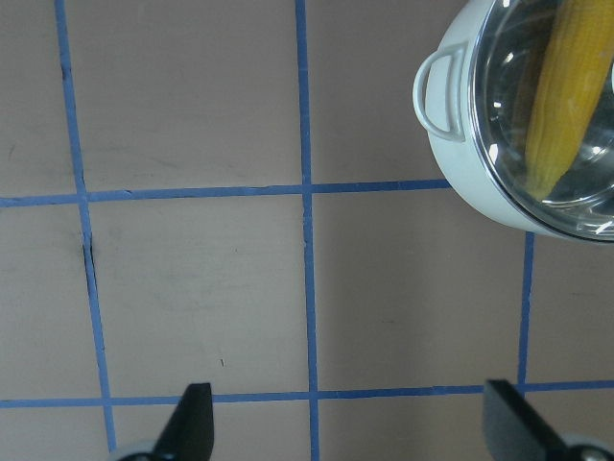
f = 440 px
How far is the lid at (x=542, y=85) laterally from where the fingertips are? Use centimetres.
19.0cm right.
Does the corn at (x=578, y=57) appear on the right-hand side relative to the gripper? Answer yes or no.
Yes.
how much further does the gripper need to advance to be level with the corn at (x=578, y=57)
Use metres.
Approximately 0.220m.
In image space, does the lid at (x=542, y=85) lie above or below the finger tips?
Above.
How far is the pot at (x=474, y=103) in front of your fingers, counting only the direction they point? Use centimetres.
Approximately 18.1cm.
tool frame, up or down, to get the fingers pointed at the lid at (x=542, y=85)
Up.
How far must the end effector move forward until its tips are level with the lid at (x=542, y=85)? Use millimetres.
Approximately 242mm.
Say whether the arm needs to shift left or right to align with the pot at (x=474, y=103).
Right.
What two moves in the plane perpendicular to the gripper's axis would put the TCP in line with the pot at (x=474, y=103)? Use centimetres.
10.9cm right, 13.4cm up.
